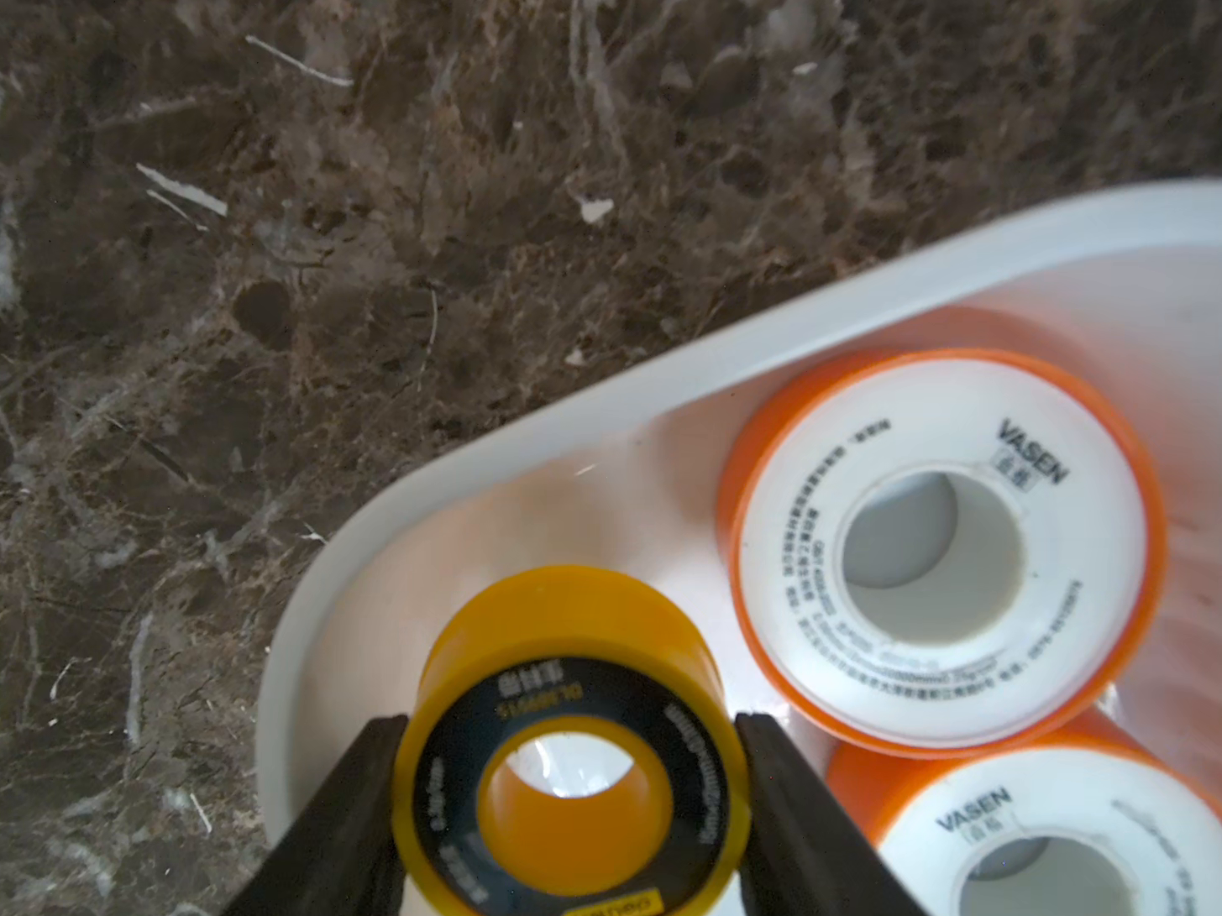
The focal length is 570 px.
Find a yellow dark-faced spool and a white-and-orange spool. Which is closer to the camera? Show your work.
Yellow dark-faced spool: pixel (570, 651), depth ≈ 7.8 cm
White-and-orange spool: pixel (946, 645), depth ≈ 10.4 cm
Compare the depths: 7.8 < 10.4
Answer: yellow dark-faced spool
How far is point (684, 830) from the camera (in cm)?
8.3
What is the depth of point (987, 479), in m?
0.099
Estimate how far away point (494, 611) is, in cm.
8.7
